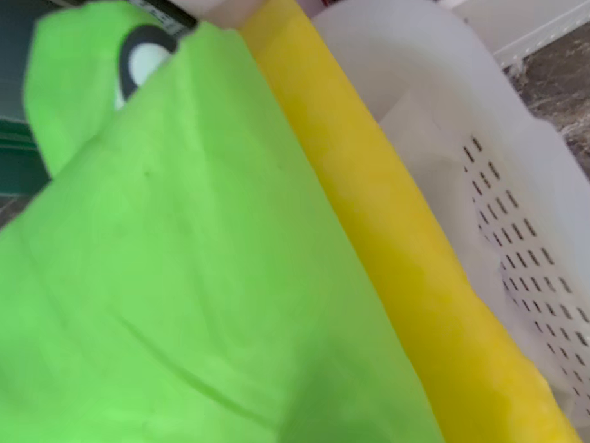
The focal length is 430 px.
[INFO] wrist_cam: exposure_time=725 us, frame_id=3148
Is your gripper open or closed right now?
Can't tell; no gripper is clearly visible
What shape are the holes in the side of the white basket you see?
The holes are small, narrow slots arranged in rows.
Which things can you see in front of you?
I can see a bright green fabric item with a cartoon-like eye, a yellow item beside it, and a white basket with holes.
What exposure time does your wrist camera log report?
The log reports an exposure time of 725 us.
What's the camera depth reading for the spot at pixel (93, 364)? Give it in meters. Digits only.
0.113
